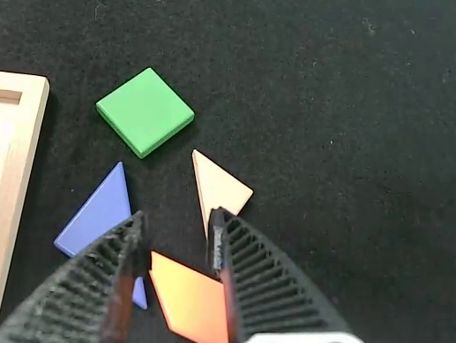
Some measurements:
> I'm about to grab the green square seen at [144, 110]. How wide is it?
3.6 centimetres
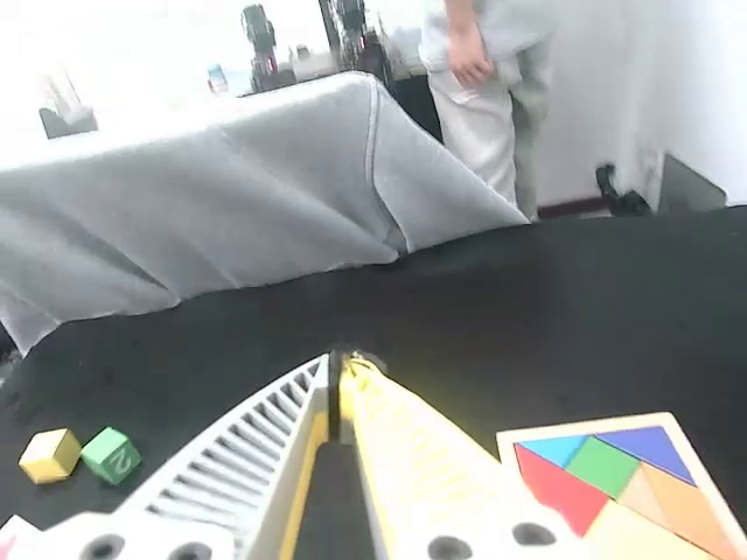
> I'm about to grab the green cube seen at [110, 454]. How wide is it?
4.4 centimetres
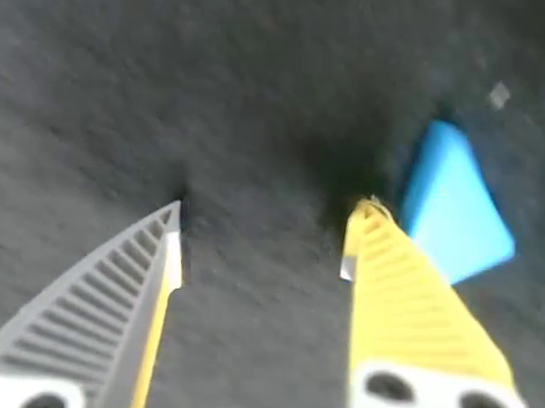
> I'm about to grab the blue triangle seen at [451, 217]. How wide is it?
1.9 centimetres
